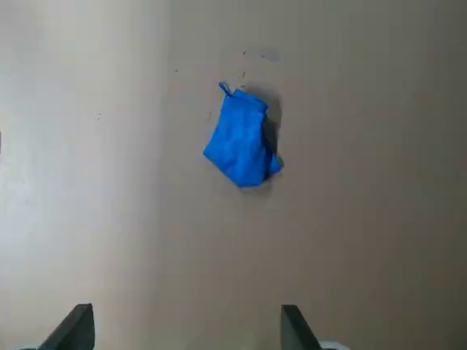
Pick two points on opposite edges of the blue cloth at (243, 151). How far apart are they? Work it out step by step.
Physical size: about 15.2 cm
Opposite edges: (236, 184), (257, 97)
Size in the image = sqrt((257 - 236)^2 + (184 - 97)^2) = 89 px
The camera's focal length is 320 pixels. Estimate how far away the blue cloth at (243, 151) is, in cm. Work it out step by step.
Distance = focal length * physical size / size in the image = 320 * 15.2 / 89 = 54.7 cm
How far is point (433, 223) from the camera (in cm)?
61.4
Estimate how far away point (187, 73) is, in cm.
55.2
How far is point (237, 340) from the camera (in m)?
0.66
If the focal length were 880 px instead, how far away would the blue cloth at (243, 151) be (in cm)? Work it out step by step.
Distance = focal length * physical size / size in the image = 880 * 15.2 / 89 = 150.3 cm
